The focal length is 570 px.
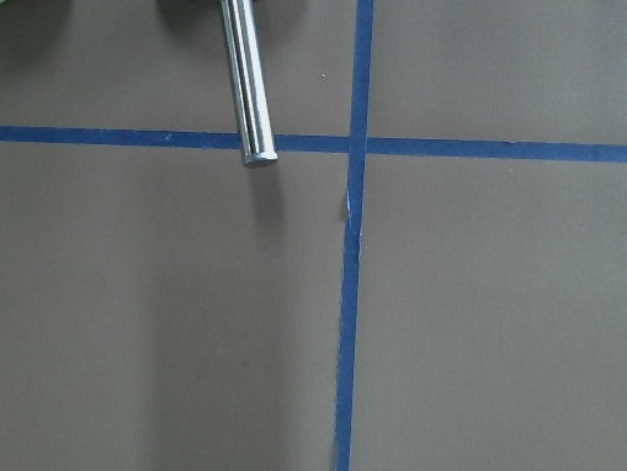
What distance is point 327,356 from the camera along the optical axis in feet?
1.16

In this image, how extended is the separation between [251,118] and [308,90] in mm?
66

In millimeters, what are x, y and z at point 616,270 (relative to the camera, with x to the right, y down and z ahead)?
(176, 20, 340)

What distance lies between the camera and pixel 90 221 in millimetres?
359

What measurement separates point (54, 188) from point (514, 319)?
0.973 feet

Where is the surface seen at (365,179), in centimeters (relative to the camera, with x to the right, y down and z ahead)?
(3.1, -3.4, 34.6)

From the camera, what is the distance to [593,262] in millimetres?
340

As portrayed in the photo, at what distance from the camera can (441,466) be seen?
352mm

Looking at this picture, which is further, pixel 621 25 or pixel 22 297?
pixel 22 297

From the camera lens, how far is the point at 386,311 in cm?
34.9

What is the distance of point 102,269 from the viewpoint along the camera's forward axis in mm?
360

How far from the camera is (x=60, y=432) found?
0.37m

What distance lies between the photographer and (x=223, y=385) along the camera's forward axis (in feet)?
1.18

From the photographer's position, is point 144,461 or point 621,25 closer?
point 621,25

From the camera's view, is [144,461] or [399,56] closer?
[399,56]

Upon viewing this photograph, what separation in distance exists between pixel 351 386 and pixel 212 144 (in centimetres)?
17.2

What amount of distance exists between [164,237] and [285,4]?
0.532 ft

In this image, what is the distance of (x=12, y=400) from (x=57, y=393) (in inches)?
1.23

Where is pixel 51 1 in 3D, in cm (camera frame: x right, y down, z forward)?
(-16.7, -14.9, 35.3)

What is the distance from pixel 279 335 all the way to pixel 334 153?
0.12m

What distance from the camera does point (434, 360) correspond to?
34.9cm
